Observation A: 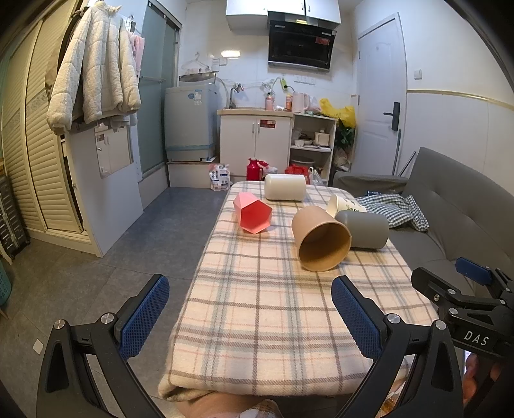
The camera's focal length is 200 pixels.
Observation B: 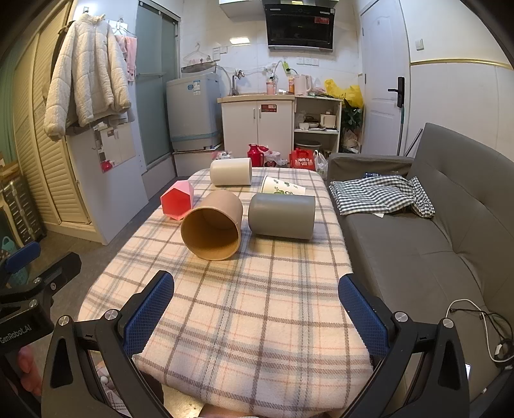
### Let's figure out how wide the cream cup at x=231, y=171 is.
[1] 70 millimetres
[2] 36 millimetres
[1] 70 millimetres

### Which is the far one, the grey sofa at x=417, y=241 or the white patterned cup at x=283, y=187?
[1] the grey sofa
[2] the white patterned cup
[1] the grey sofa

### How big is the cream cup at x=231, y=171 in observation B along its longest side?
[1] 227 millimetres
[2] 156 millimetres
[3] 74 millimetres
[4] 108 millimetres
[4] 108 millimetres

